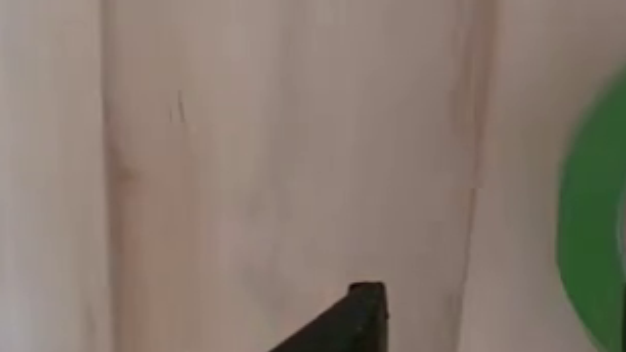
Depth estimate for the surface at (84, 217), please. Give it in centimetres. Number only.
27.8
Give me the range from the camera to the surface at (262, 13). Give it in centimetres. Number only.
23.6
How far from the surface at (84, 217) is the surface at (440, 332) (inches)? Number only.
5.7
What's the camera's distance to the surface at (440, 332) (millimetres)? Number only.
236
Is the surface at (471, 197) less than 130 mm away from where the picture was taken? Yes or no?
no
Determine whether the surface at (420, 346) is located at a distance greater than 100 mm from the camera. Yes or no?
yes
